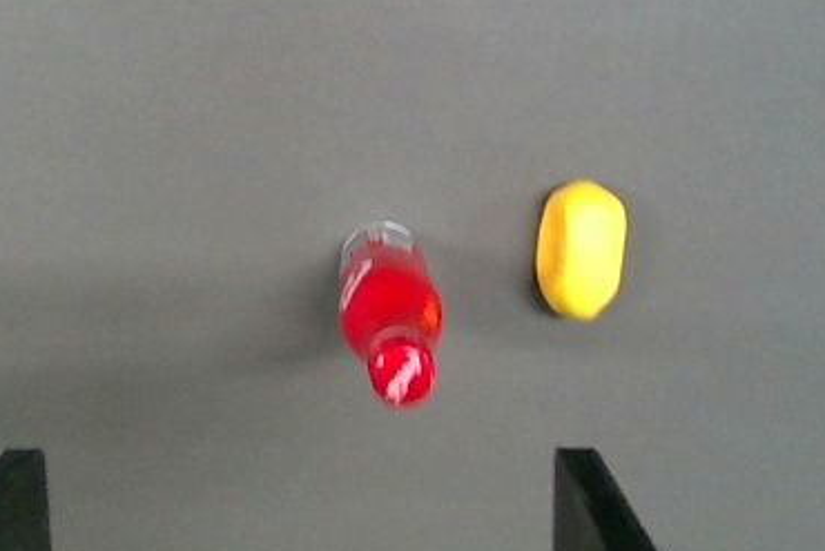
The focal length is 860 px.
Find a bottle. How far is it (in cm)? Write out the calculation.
Location: (391, 308)
Edge pixels: (340, 313), (440, 313)
Size in the image = 440 - 340 = 100 px
Physical size ≈ 4.8 cm
Depth = focal length × physical size / size in the image = 860 × 4.8 / 100 = 41.3 cm
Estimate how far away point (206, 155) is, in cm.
53.3
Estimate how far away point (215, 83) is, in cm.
52.7
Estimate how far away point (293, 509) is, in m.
0.568
